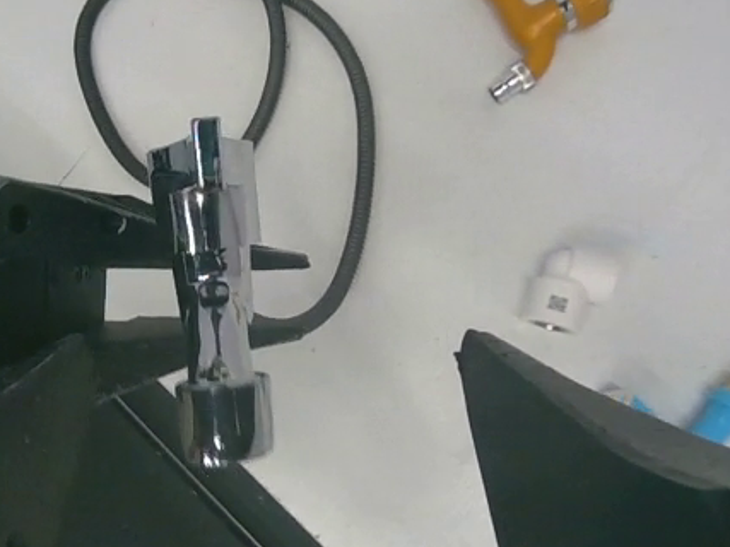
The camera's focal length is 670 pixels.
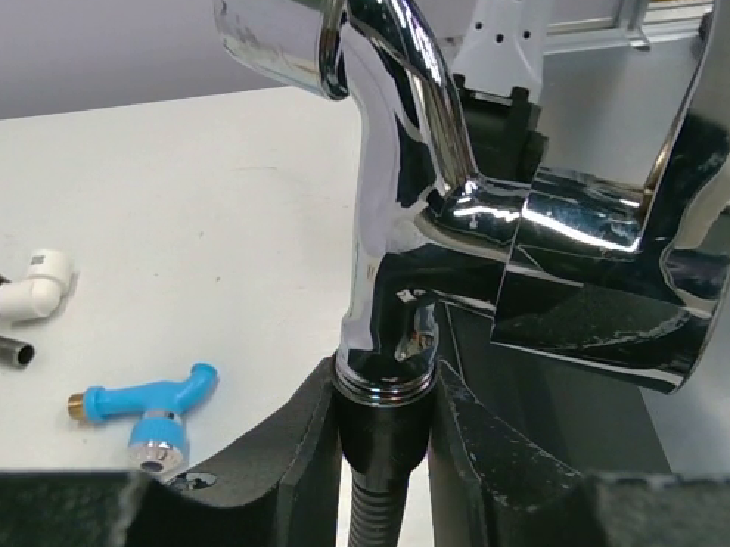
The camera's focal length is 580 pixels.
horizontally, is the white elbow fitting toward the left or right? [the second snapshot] left
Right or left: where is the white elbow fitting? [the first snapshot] right
